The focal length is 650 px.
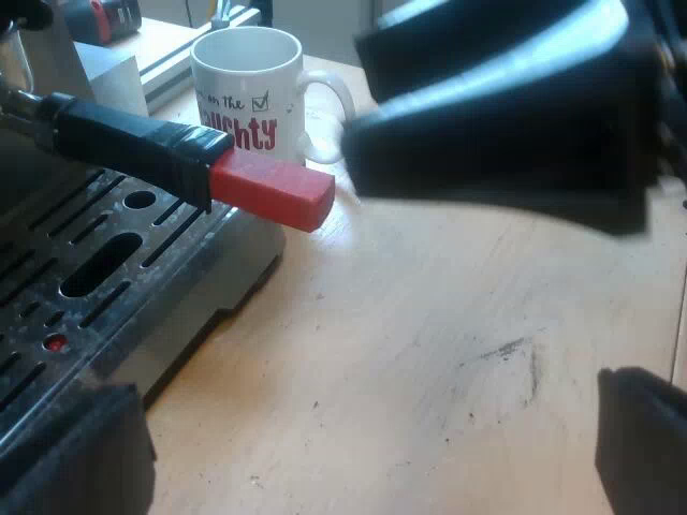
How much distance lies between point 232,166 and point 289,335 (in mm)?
161

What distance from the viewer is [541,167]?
156 mm

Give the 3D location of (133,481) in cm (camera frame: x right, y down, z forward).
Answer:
(-3.7, 3.5, 11.2)

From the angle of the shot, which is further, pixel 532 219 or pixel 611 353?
pixel 532 219

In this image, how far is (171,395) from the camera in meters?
0.359

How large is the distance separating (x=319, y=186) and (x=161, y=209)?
173mm

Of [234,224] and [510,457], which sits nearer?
[510,457]

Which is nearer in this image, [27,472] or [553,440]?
[27,472]

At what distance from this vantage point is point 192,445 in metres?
0.336

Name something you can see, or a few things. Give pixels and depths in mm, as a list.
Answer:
- white mug [240, 97]: 458 mm
- pale wooden table [428, 355]: 386 mm

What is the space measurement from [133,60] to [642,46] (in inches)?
17.81

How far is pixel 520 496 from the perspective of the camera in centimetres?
32.0

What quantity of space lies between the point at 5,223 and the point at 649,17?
0.354m

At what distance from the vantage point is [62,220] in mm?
380

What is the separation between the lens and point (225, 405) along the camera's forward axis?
1.166 feet

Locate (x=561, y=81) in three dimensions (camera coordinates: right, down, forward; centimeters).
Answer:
(4.5, -4.1, 14.1)

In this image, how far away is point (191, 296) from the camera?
0.353 m

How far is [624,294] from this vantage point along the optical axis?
1.407 feet
